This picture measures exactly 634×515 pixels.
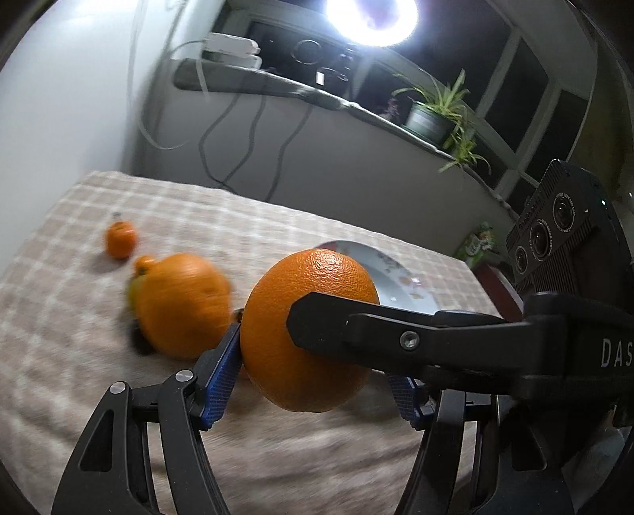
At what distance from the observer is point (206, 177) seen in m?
0.548

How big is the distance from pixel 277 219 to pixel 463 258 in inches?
34.69

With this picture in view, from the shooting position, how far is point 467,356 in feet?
0.140

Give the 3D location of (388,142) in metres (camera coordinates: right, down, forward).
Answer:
(0.194, -0.312, 0.592)

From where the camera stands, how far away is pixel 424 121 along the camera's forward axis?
620 millimetres

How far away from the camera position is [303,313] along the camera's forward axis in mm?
75

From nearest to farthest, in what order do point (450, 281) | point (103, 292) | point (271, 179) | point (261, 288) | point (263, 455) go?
point (261, 288), point (263, 455), point (103, 292), point (450, 281), point (271, 179)

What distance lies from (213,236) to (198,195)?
9.1cm

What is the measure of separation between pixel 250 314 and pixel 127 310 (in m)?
0.145

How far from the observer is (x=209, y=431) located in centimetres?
11.8

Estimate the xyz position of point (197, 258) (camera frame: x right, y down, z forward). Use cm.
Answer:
(-8.6, 0.0, 16.3)

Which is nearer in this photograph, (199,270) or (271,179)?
(199,270)

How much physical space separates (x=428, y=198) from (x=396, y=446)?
748 millimetres

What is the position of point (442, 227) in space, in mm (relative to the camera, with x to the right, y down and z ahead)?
(477, -116, 838)

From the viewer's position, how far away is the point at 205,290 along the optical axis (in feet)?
0.479

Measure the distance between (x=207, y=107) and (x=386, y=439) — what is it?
647 millimetres

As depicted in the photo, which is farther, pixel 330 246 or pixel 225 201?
pixel 225 201

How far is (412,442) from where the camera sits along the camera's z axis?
0.511ft

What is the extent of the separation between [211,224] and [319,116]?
1.332 feet

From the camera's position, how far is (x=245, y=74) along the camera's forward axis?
1.375 feet

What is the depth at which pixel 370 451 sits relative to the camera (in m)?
0.142

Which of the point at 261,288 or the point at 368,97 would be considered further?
the point at 368,97

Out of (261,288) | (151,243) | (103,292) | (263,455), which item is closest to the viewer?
(261,288)
